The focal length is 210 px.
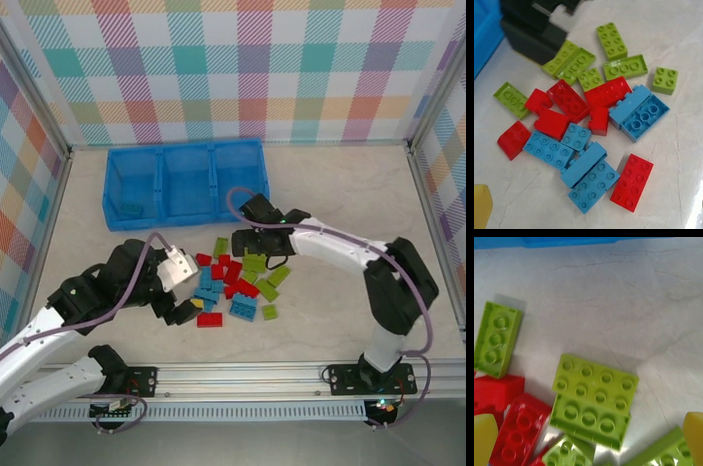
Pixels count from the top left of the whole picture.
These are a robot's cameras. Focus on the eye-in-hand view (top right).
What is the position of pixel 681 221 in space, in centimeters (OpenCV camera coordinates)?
(11.3, 13.0, 25.3)

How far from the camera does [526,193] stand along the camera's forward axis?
0.287 m

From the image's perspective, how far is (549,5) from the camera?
0.631ft

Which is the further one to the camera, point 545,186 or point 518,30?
point 545,186

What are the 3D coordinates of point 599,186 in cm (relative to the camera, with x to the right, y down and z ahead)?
(1.3, 8.6, 25.6)

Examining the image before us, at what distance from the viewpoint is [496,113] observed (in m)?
0.336

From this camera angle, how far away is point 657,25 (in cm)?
35.8

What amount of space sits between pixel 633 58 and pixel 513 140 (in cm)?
21.6

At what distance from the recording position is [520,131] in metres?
0.302

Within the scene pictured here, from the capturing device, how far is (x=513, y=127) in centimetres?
30.4

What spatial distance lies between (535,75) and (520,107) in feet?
0.203

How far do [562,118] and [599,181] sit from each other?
0.094 m

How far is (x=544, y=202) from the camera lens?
28.1 cm

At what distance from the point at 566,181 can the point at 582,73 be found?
154 millimetres

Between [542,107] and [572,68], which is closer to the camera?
[542,107]

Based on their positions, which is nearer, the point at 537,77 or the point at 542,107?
the point at 542,107

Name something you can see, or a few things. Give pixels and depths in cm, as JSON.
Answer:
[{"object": "red brick", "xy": [632, 182], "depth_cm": 25.7}, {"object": "light blue brick", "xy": [593, 185], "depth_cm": 26.0}, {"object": "small square lime brick", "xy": [664, 78], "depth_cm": 30.1}]

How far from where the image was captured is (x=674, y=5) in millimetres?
369
